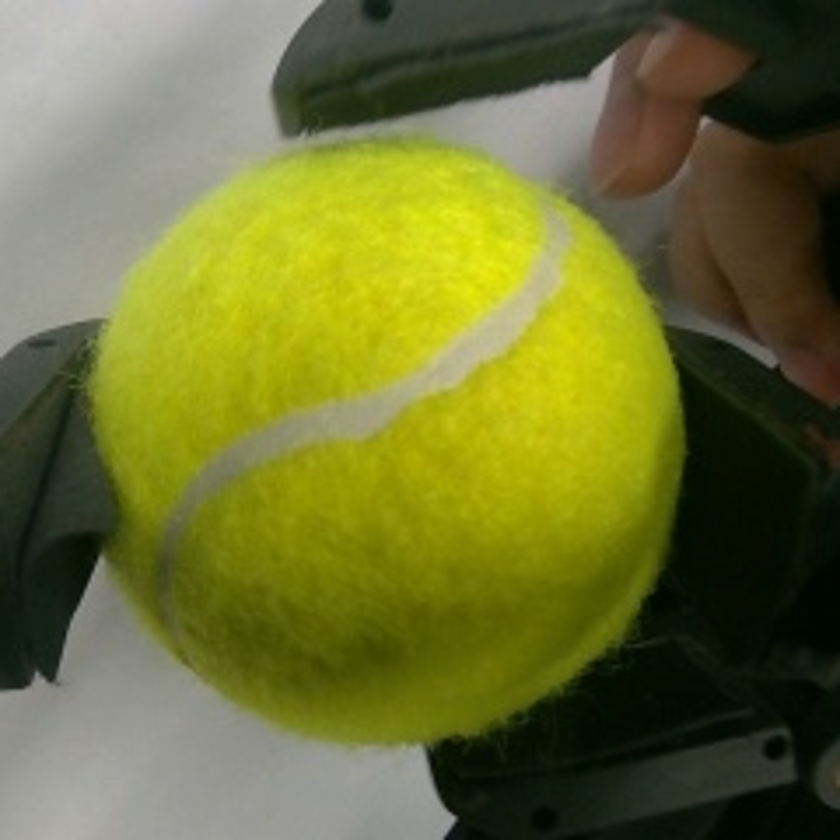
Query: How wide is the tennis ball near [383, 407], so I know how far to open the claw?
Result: About 6.5 centimetres
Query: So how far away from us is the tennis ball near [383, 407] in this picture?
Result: About 7.3 centimetres
